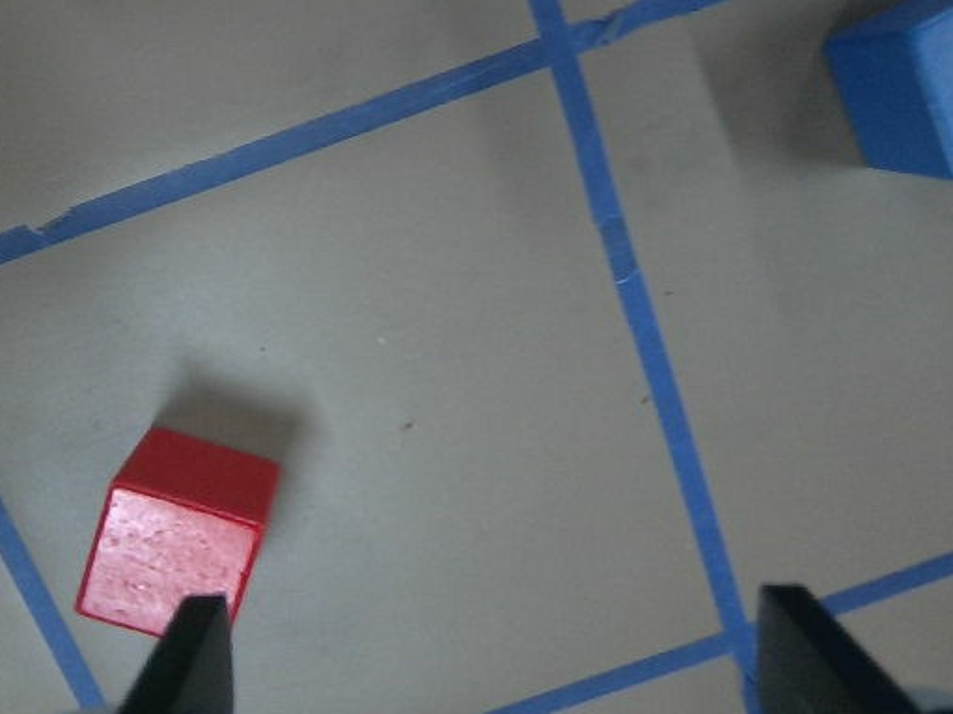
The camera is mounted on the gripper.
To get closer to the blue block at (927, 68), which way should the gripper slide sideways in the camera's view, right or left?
Right
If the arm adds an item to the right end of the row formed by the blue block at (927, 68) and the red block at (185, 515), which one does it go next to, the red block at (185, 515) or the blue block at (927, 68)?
The blue block
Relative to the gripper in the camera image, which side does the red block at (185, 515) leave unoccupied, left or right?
Right
